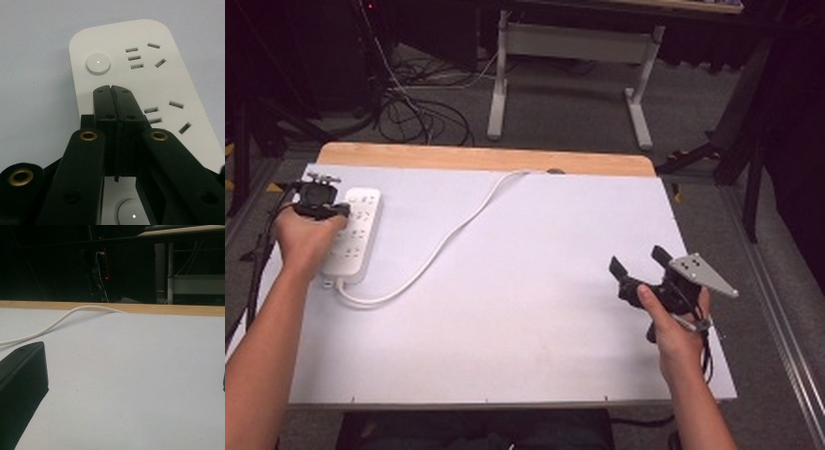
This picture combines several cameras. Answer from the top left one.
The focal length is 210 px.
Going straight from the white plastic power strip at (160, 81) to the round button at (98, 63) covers 3.8 cm.
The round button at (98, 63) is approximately 1.4 cm in width.
